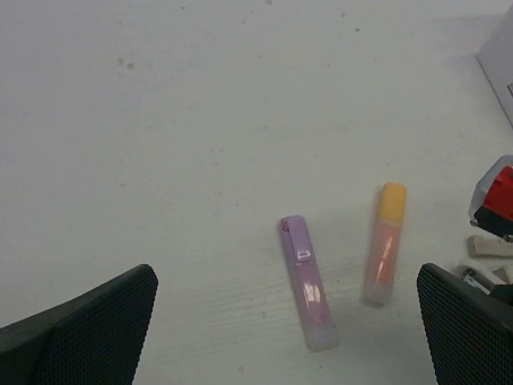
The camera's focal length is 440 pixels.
Looking at the image, how far left or right of the fingertips is the lilac highlighter at (319, 329)? Report lengths in m. -> 0.020 m to the right.
How far forward along the approach axis does the orange highlighter at (384, 246) sit relative to the gripper's fingertips? Report lengths in m. -> Approximately 0.169 m.
Would the hand remain short of the lilac highlighter at (319, 329) following a 0.06 m forward move along its axis? -> Yes.
Quick one: lateral offset from the jaws to the orange highlighter at (384, 246)? Report lengths in m. -> 0.081 m to the right.
